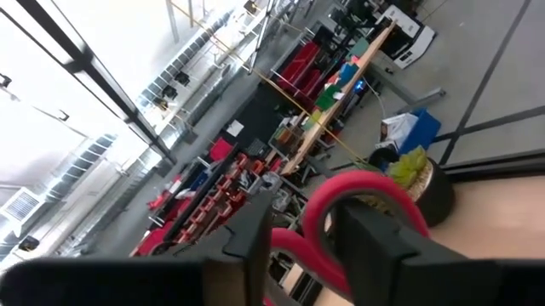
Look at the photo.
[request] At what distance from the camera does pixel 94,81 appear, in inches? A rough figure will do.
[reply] About 78 in.
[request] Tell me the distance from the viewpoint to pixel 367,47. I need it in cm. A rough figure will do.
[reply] About 288 cm.
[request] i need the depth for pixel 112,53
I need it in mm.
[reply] About 3086 mm.
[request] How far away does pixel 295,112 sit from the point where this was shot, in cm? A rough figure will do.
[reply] About 457 cm.
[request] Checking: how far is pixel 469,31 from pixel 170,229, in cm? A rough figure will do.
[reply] About 345 cm.
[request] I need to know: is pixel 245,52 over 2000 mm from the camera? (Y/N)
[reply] Y.
